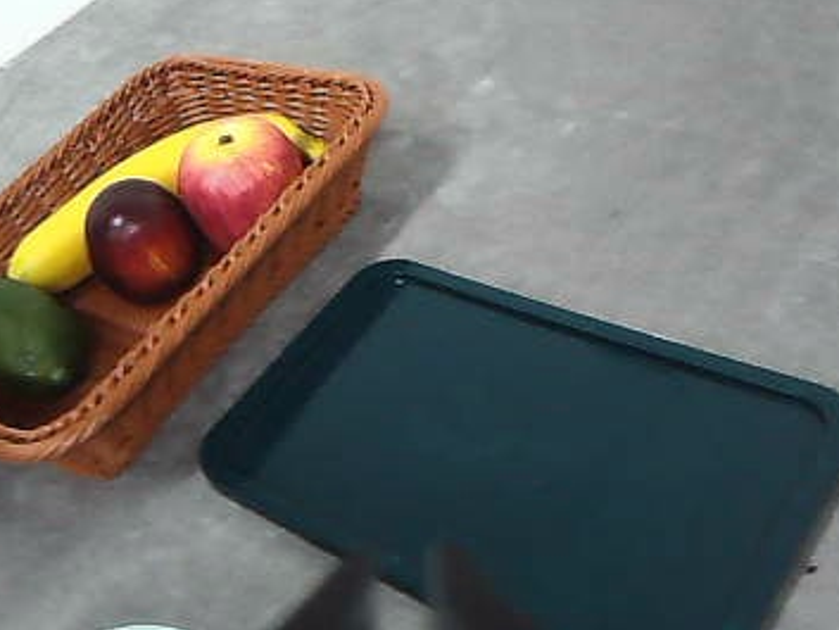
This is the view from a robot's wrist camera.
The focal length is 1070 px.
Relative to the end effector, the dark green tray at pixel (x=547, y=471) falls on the right.
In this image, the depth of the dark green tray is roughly 46.8 cm.
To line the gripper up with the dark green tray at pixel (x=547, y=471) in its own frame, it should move 6.5 cm to the right and 15.7 cm down.
